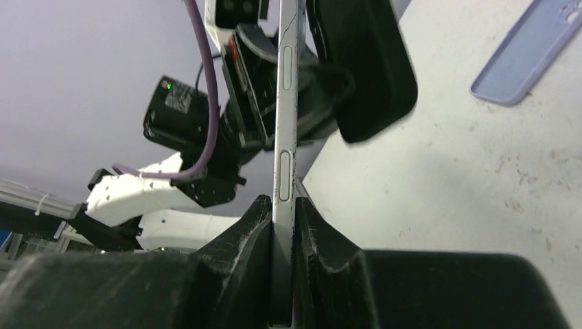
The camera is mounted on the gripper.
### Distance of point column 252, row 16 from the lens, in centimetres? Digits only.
26.5

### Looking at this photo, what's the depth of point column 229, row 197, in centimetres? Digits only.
35.5

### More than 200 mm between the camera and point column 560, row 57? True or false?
true

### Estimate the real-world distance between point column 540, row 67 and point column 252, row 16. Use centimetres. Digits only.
33.9

